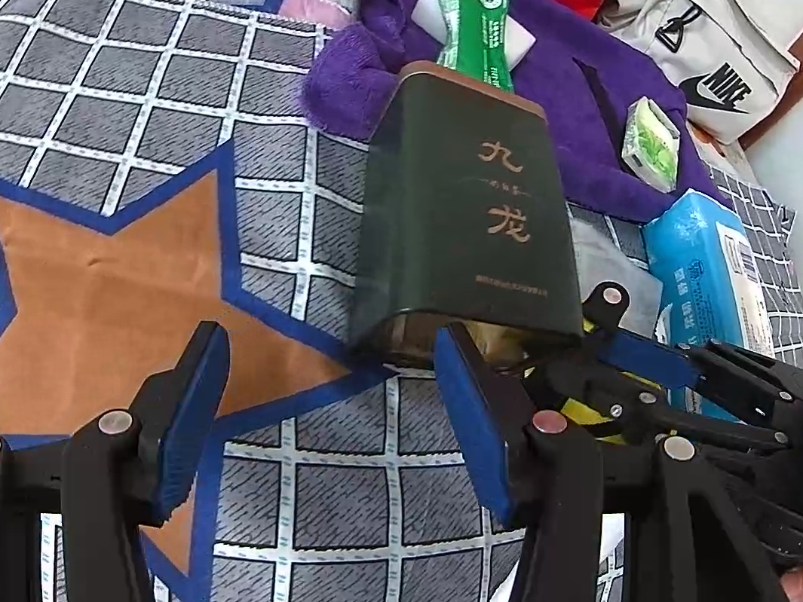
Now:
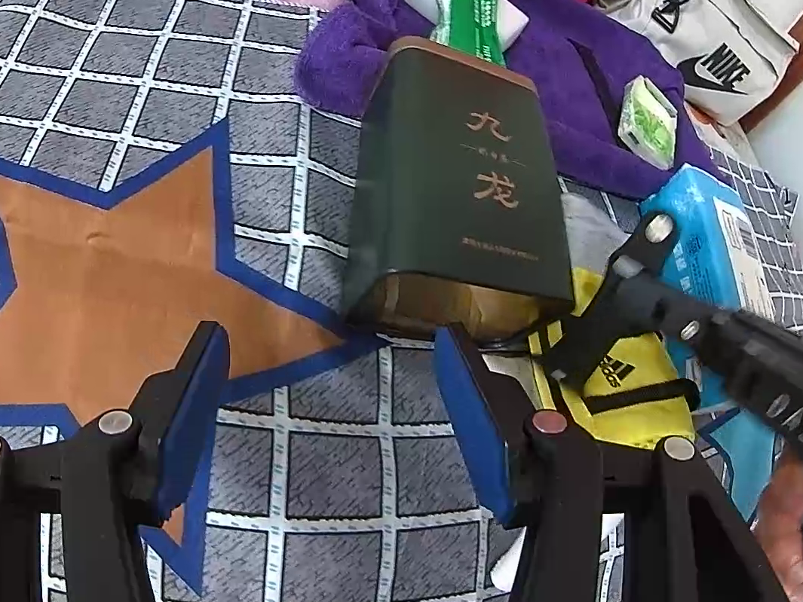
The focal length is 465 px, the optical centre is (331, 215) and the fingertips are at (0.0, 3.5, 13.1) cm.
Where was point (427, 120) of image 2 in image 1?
[437, 149]
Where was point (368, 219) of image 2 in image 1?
[376, 248]
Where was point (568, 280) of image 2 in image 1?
[576, 315]
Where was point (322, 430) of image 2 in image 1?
[329, 461]
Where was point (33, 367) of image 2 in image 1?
[34, 395]
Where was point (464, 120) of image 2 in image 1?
[476, 151]
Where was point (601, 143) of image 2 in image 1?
[605, 168]
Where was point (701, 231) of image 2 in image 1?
[703, 256]
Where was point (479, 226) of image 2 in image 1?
[491, 261]
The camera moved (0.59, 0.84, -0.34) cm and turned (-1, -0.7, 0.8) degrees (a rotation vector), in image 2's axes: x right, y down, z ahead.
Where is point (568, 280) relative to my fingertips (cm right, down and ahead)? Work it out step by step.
Same point in image 1: (576, 315)
Lens distortion: too large to triangulate
Depth by eye ≈ 15.3 cm
Right of the camera ≈ 8.6 cm
Down from the camera ≈ 2.4 cm
Offset = (right, down, depth) − fingertips = (8.6, 2.4, 15.3) − (0.0, 3.5, 13.1) = (8.6, -1.1, 2.2) cm
If I closed now, would that point be between the fingertips? no
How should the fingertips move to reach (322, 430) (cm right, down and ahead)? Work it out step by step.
Same point in image 1: (329, 461)
Lens distortion: too large to triangulate
Depth by eye ≈ 16.2 cm
Right of the camera ≈ -0.3 cm
Down from the camera ≈ 8.1 cm
Offset = (right, down, depth) − fingertips = (-0.3, 8.1, 16.2) − (0.0, 3.5, 13.1) = (-0.3, 4.6, 3.1) cm
If I closed now, would that point be between the fingertips? no
